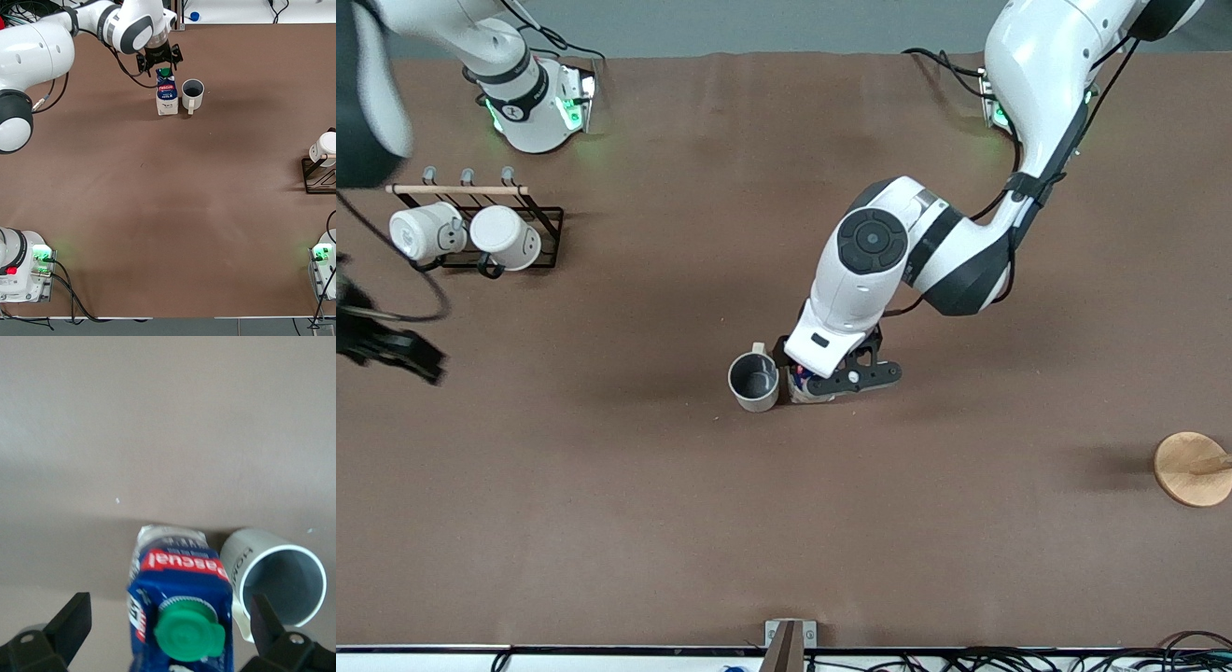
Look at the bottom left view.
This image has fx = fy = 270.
Operator: Would the gripper still be short of the cup seen at x=284, y=577 after advancing 2 inches in the direction it points? True or false?
Robot: True.
Operator: How much further along its pointing direction must the tool tip go to reach the level of the milk seen at x=178, y=577? Reply in plain English.
Robot: It's 0.3 inches.
Operator: Which direction and how far sideways to align the fingertips with the cup seen at x=284, y=577? Reply in plain English.
Robot: Estimate: 4.5 inches to the right.
Operator: In the wrist camera image, what side-to-side and up-down translation aligns the tool tip with the milk seen at x=178, y=577? Reply in plain English.
Robot: Translate 0.2 inches to the right and 0.7 inches up.
